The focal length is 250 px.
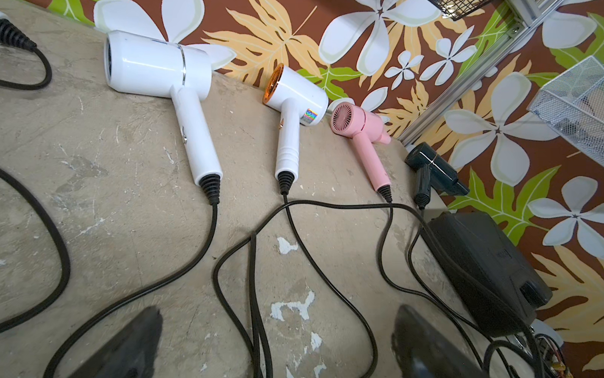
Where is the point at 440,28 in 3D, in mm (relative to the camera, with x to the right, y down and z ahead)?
(315, -346, 598)

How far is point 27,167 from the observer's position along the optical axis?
0.651ft

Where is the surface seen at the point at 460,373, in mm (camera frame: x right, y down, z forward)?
(39, 43, 69)

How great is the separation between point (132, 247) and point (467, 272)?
50.1 centimetres

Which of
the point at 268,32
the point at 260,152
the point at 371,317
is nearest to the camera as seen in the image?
the point at 371,317

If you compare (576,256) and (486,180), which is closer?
(576,256)

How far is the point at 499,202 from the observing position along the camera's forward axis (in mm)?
679

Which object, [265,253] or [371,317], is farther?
[371,317]

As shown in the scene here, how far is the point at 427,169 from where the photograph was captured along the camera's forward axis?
0.655 meters

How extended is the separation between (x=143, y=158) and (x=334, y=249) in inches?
10.37

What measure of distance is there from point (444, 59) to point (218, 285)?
29.18 inches

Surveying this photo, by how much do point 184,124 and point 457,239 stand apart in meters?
0.476

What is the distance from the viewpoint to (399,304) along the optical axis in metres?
0.373

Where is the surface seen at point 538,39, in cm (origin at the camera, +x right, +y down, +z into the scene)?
(56.4, -33.8, 64.6)

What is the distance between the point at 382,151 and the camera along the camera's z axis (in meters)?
0.678

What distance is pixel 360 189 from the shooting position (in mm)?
498

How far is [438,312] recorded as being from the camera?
41.3 centimetres

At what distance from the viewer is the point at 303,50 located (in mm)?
528

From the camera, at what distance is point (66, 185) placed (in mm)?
209

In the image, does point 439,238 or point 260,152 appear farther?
point 439,238

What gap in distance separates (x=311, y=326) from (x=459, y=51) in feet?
2.380

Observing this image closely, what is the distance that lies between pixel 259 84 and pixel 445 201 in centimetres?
60.6

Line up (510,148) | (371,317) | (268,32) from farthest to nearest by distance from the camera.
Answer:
(510,148) → (268,32) → (371,317)
